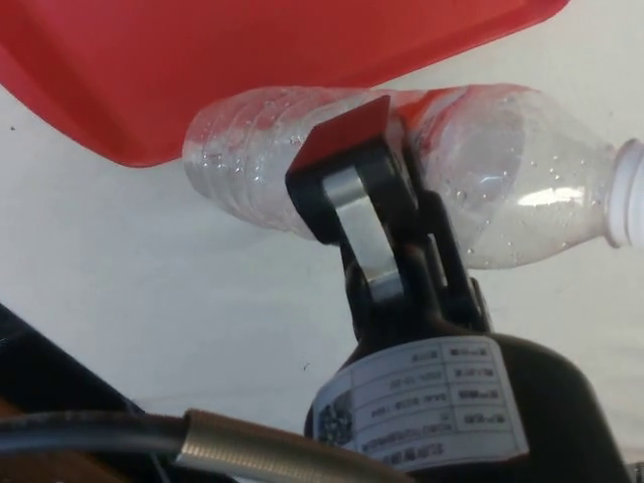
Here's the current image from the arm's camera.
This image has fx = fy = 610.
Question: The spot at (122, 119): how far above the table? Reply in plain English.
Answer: It's 0.0 inches up.

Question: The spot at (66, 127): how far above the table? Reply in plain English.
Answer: It's 0.6 inches up.

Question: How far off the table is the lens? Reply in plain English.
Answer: The camera is at 15.9 inches.

